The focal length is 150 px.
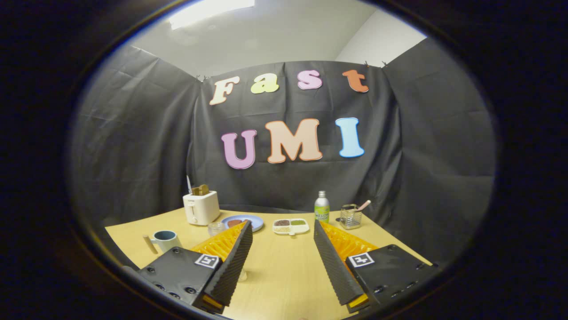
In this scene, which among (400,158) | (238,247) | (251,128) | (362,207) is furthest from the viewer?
(251,128)

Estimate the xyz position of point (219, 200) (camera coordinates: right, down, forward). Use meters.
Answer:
(-0.521, 0.310, 1.012)

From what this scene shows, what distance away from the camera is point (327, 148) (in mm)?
888

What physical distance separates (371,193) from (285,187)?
1.822 feet

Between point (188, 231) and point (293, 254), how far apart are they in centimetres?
45.2

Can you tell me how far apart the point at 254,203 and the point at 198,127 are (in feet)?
2.899

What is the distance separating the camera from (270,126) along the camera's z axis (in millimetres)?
953

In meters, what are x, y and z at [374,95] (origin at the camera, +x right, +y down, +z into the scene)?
(0.645, -0.591, 0.810)

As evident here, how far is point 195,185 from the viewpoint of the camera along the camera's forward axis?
3.449ft

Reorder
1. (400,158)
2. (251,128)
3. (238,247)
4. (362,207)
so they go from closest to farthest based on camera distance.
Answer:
1. (238,247)
2. (362,207)
3. (400,158)
4. (251,128)

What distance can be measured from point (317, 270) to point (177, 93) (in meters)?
1.588

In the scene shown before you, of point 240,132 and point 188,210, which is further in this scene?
point 240,132

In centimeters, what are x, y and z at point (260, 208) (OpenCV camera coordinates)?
(-18.3, 33.5, 95.3)

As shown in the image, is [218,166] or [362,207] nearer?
[362,207]

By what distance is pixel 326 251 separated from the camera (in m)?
0.095

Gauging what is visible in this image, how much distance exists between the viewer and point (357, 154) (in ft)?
2.758

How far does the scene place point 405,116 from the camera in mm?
666

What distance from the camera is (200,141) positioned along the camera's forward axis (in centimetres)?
105.7

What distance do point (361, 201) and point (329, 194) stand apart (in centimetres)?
21.7

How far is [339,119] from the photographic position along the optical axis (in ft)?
2.861

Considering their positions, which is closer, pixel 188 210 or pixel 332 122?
pixel 188 210

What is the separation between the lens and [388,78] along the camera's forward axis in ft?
2.359

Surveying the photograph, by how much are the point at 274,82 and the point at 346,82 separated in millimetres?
567
